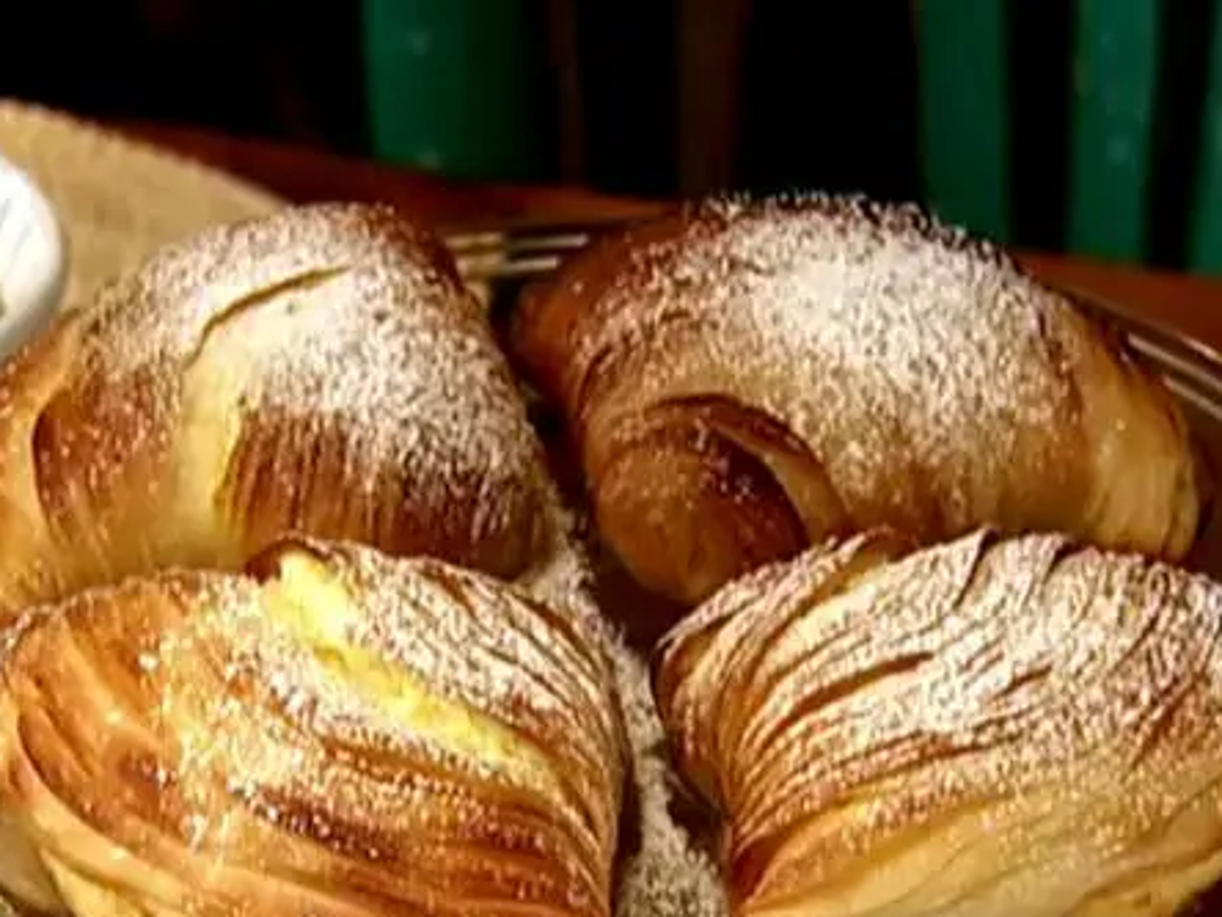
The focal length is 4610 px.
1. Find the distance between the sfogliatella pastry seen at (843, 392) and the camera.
74.7 centimetres
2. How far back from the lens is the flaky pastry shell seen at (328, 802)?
65.7 centimetres
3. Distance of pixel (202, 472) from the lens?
73.8 centimetres
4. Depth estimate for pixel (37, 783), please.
66.8 centimetres
